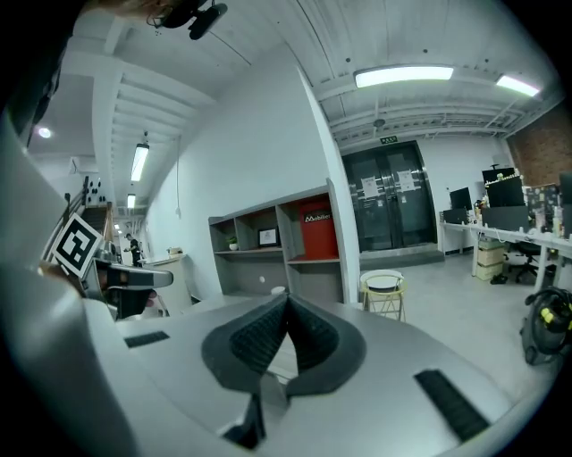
**Question:** Between the spot at pixel column 195, row 192 and the red book seen at column 319, row 235, which is at greater depth?
**Answer:** The spot at pixel column 195, row 192.

**Question:** How much farther from the camera is the spot at pixel column 212, row 282 than the spot at pixel column 239, row 297 (cm)? A rough figure will do. Say it as you would aloud.
**Answer:** Forty centimetres.

**Question:** Give the depth of the spot at pixel column 357, row 136 relative to the camera. Use cm. A rough figure will do. Say it as you would aloud.
**Answer:** Two hundred forty centimetres.

**Question:** I'm trying to figure out if the spot at pixel column 231, row 134 or the spot at pixel column 378, row 243 is closer to the camera. Which?
**Answer:** The spot at pixel column 231, row 134.

**Question:** What's the z-distance of the spot at pixel column 222, row 118 from the camera (cm)? A rough figure will do. Say it as you would aloud.
**Answer:** One hundred three centimetres.

